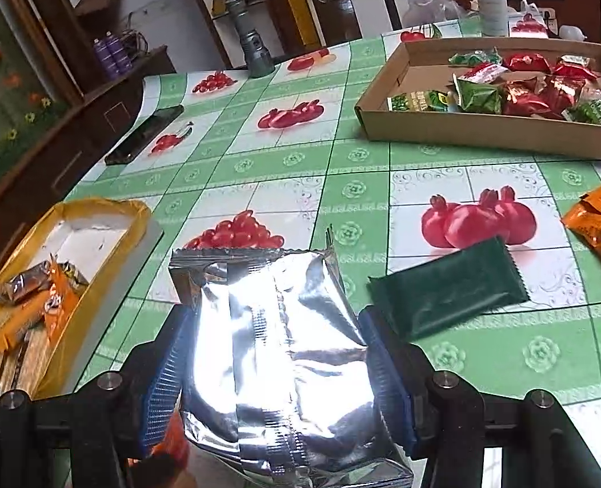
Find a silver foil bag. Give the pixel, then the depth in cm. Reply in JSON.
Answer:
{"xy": [282, 353], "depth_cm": 10.2}

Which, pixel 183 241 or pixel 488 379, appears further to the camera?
pixel 183 241

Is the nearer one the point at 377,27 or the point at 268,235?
the point at 268,235

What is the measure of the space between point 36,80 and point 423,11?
1.60 m

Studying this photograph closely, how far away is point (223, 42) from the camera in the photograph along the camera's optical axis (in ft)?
4.40

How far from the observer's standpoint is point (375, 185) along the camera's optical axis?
0.942 feet

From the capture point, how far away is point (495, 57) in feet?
1.13

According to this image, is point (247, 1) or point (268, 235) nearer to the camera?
point (268, 235)

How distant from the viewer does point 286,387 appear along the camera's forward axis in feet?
0.31

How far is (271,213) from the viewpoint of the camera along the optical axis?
302mm

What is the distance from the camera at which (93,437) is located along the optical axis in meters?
0.06

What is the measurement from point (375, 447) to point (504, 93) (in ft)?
1.04

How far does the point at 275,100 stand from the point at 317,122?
116 millimetres

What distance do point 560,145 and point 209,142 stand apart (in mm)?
407

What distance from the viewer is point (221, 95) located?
0.56m

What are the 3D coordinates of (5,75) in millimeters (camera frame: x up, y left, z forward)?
(638, 1134, 880)

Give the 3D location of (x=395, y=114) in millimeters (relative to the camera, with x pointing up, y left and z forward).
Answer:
(115, -87, 293)

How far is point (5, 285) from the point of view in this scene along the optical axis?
0.27m
